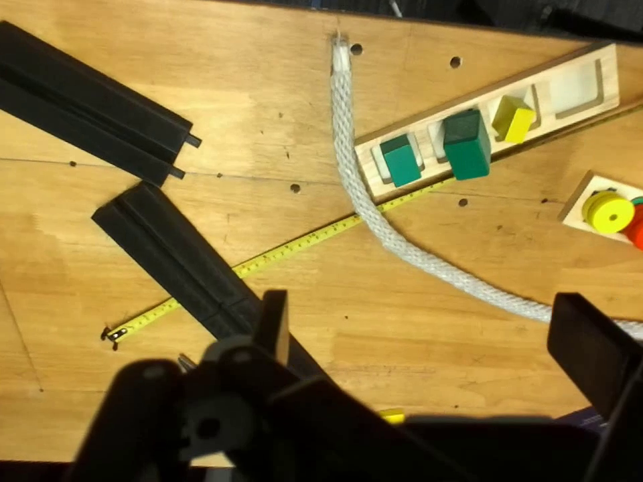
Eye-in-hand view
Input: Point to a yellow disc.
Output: (609, 213)
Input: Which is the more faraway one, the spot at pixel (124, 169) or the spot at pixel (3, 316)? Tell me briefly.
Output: The farther one is the spot at pixel (3, 316).
